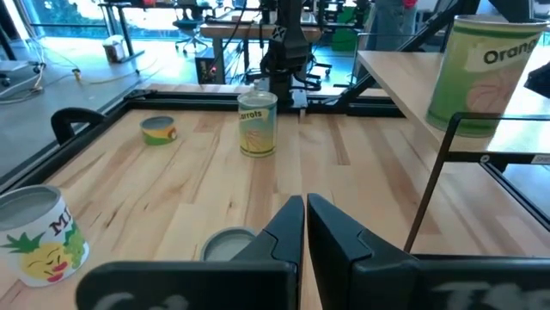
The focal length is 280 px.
If this photo were rotated 180 degrees, which would then sit nearer the bottom edge, the pineapple can @ (45,248) or the yellow-green can @ (256,100)? Answer in JSON. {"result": "the yellow-green can"}
If the image were flipped so that up becomes down, which side of the pineapple can @ (45,248) would the yellow-green can @ (256,100) be on, left or right? Answer in JSON. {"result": "right"}
In a horizontally flipped copy of this photo, is the pineapple can @ (45,248) to the right or left of the yellow-green can @ (256,100)? Answer in JSON. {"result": "right"}
